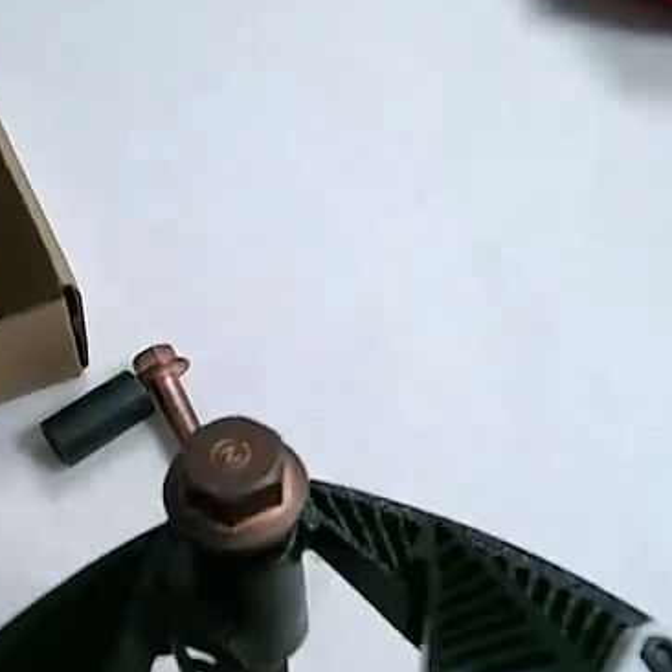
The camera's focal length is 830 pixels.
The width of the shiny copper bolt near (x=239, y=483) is two centimetres.
